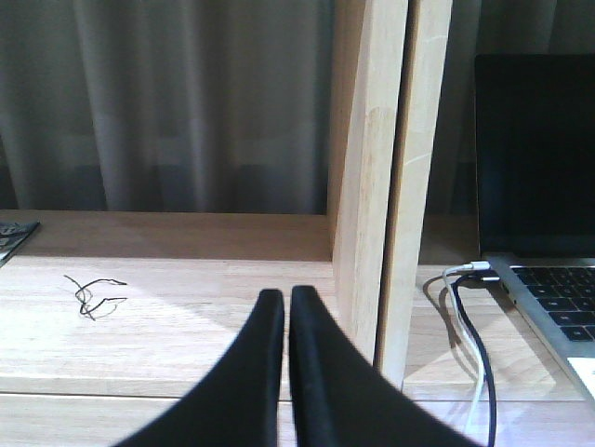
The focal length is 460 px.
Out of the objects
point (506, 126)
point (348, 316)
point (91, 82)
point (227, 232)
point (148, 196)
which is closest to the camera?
point (348, 316)

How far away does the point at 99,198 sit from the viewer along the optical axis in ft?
2.259

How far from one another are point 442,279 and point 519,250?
9.4 cm

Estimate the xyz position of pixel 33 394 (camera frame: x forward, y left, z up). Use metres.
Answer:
(0.345, 0.187, -0.140)

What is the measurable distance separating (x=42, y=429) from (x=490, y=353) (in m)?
0.351

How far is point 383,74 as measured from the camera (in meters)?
0.251

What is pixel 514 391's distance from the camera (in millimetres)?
339

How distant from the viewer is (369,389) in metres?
0.073

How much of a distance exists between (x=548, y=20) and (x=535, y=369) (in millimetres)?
441

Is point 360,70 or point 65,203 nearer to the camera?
point 360,70

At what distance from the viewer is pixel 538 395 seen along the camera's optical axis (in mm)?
339

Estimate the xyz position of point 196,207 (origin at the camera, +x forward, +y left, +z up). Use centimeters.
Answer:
(66.9, 13.0, -0.3)

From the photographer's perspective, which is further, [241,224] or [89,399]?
[241,224]

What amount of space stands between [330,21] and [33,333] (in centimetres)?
46.7

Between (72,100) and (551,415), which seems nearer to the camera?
(551,415)

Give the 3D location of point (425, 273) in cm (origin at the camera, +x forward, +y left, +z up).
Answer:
(47.7, -14.3, -7.0)

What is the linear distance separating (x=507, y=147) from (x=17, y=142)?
62.6 cm

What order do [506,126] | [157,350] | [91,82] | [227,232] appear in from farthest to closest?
[91,82], [227,232], [506,126], [157,350]

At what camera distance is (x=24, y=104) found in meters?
0.630

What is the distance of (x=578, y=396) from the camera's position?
0.336m

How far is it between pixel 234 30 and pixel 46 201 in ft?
1.218

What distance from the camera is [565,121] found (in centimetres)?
49.2

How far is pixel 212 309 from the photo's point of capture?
410 mm
